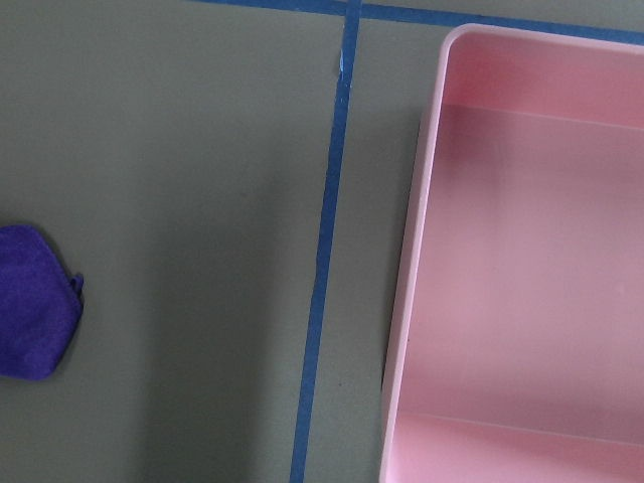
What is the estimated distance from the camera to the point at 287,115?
12.93 inches

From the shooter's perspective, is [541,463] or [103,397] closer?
[541,463]

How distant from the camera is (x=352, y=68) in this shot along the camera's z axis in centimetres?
32.5

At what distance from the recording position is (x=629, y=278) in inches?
12.60

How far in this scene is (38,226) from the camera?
1.114 feet

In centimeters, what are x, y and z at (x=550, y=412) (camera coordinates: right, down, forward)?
(16.0, 12.1, 32.6)

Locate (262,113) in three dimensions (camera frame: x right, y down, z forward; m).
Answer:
(-0.043, -0.090, 0.329)

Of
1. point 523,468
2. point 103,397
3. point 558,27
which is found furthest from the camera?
point 103,397

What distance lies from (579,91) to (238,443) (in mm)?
323

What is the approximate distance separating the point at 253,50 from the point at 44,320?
23.9cm

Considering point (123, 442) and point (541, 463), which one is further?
point (123, 442)

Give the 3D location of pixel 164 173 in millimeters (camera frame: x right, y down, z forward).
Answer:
(-114, -48, 334)

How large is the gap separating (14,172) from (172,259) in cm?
13.3

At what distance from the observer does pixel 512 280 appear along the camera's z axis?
32.4 centimetres

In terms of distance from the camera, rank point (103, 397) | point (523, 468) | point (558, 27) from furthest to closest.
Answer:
point (103, 397) → point (558, 27) → point (523, 468)

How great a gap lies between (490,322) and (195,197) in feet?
0.743

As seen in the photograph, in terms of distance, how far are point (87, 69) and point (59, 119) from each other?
0.041 metres

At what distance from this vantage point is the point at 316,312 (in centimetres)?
33.3

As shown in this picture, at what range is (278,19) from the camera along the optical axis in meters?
0.326

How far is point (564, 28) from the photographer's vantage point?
318 millimetres

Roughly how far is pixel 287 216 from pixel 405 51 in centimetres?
14.1

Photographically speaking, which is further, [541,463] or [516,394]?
[516,394]

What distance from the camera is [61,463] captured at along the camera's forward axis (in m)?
0.345
